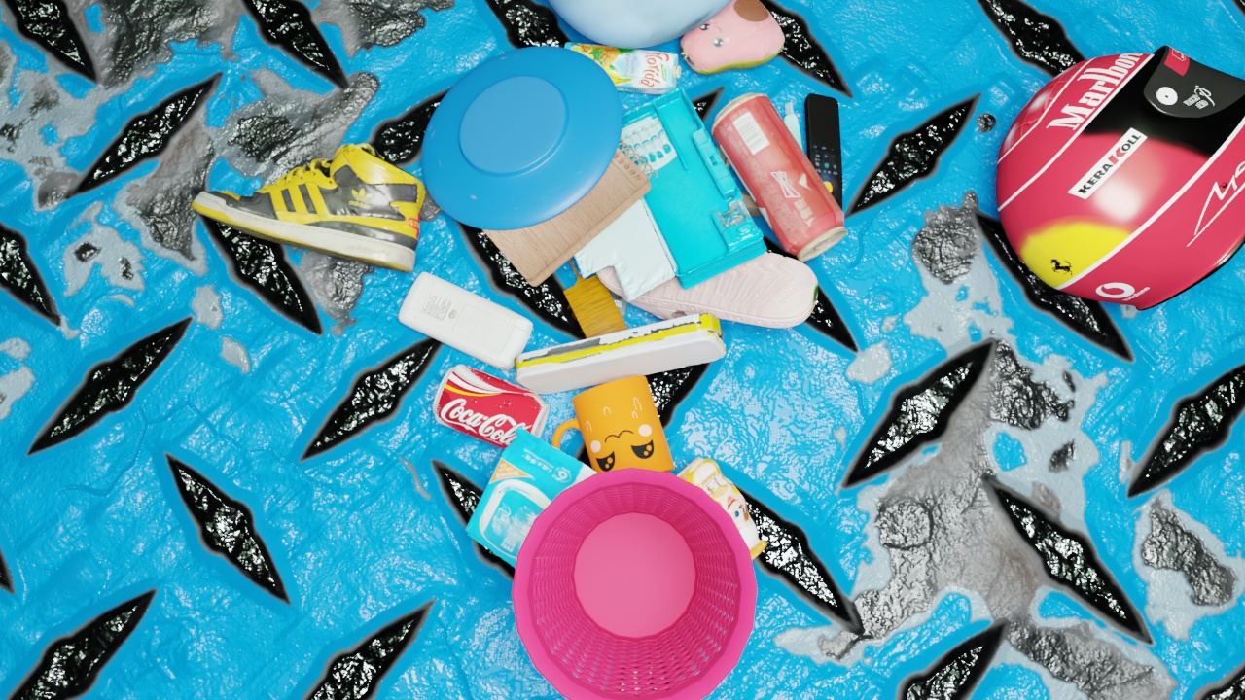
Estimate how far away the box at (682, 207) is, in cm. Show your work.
Opposite edges: (626, 113), (711, 278)
Physical size: about 19.0 cm
Size in pixels = sqrt((711 - 626)^2 + (278 - 113)^2) = 186 px
Focal length: about 890 px
Depth = focal length * physical size / size in pixels = 890 * 19.0 / 186 = 90.9 cm
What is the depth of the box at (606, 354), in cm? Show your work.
Opposite edges: (515, 376), (722, 334)
Physical size: about 20.7 cm
Size in pixels = sqrt((722 - 515)^2 + (376 - 334)^2) = 211 px
Depth = focal length * physical size / size in pixels = 890 * 20.7 / 211 = 87.3 cm
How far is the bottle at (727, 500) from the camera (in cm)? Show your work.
Opposite edges: (690, 462), (765, 547)
Physical size: about 11.1 cm
Size in pixels = sqrt((765 - 690)^2 + (547 - 462)^2) = 113 px
Depth = focal length * physical size / size in pixels = 890 * 11.1 / 113 = 87.4 cm
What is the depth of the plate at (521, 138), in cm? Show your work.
Opposite edges: (423, 138), (619, 138)
Physical size: about 20.3 cm
Size in pixels = 619 - 423 = 196 px
Depth = focal length * physical size / size in pixels = 890 * 20.3 / 196 = 92.2 cm
